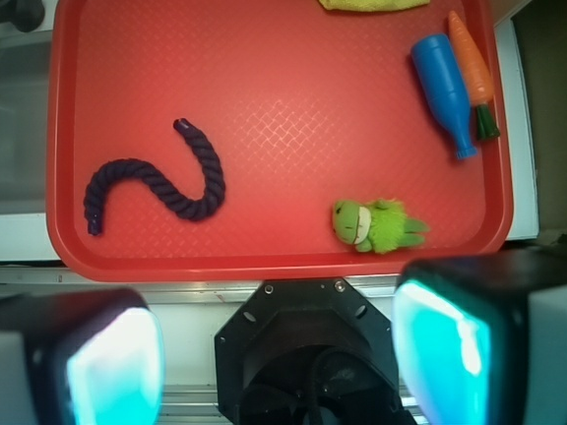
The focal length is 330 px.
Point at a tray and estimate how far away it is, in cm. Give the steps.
Position in the image: (277, 81)
Opposite edges: (48, 118), (504, 112)
Span in the image = √((504 - 48)² + (118 - 112)²) = 456 px
Real span ≈ 40.3 cm
Distance = focal length · real span / span in the image = 330 · 40.3 / 456 = 29.2 cm
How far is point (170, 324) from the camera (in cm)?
27.9
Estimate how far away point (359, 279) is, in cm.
27.7
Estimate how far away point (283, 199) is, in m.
0.289
